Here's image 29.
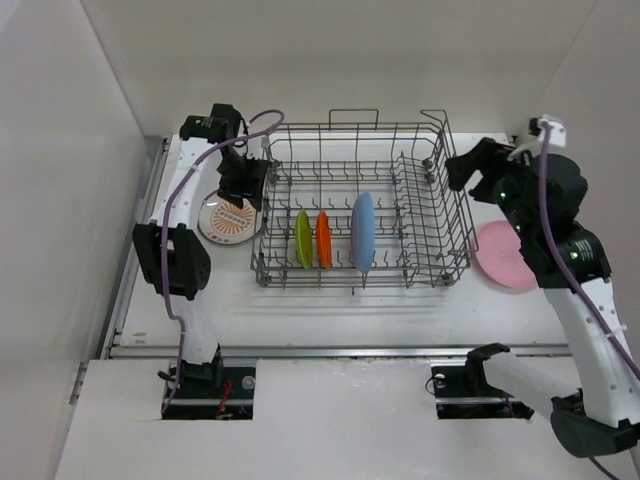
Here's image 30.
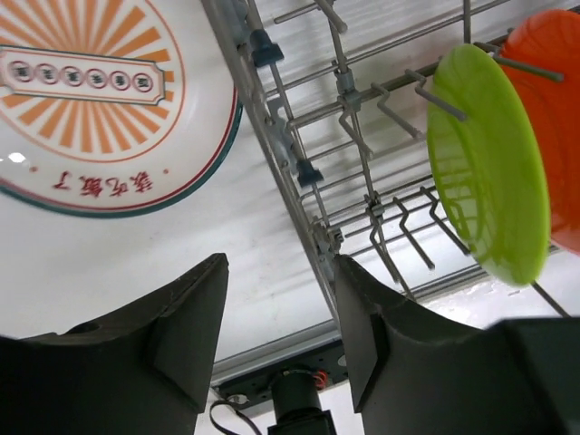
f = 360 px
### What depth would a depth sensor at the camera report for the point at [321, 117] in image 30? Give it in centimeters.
about 28.8 cm

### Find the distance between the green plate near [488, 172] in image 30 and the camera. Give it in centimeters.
about 17.9 cm

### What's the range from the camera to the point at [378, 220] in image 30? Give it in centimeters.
about 35.5 cm

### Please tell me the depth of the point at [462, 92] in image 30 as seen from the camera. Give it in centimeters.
about 18.8 cm

